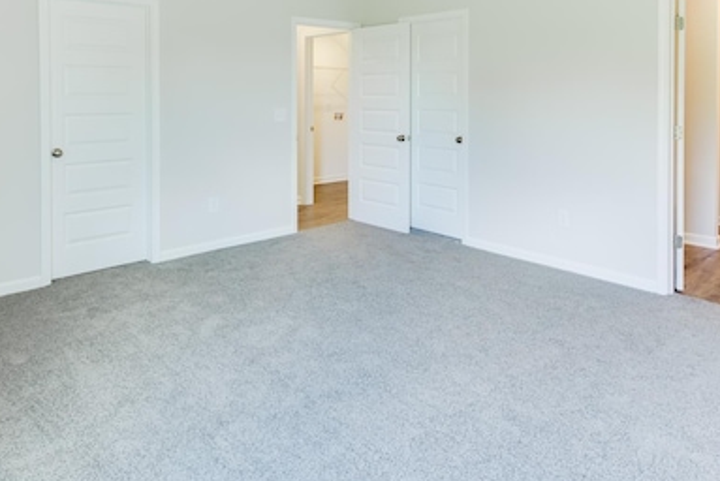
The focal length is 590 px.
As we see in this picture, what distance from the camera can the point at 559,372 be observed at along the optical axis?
289 centimetres

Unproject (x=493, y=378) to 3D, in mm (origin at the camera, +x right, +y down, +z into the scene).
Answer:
(629, 639, 2838)

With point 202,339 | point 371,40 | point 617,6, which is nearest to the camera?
point 202,339

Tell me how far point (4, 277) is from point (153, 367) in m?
1.77

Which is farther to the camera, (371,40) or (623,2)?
(371,40)

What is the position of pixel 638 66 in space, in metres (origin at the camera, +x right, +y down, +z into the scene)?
(1.89, -1.19, 3.87)

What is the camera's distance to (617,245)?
13.8 ft

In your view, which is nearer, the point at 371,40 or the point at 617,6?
the point at 617,6

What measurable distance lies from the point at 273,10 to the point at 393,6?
1207 millimetres

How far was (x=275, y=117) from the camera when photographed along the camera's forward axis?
5365mm

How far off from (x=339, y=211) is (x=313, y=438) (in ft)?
15.1

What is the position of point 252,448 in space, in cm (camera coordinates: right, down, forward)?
(-40, 77, 231)

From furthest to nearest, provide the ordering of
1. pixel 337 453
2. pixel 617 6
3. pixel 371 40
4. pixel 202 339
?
pixel 371 40
pixel 617 6
pixel 202 339
pixel 337 453

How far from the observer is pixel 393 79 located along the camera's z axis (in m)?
5.59

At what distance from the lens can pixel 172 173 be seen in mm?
4752

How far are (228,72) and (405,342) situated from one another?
2958mm

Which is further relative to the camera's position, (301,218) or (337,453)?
(301,218)

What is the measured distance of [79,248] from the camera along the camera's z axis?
443 centimetres

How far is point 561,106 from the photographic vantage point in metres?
4.35

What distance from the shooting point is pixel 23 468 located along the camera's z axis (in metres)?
2.18

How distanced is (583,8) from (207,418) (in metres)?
3.65

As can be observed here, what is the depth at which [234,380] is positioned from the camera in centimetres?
283

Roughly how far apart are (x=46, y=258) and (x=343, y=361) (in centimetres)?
247
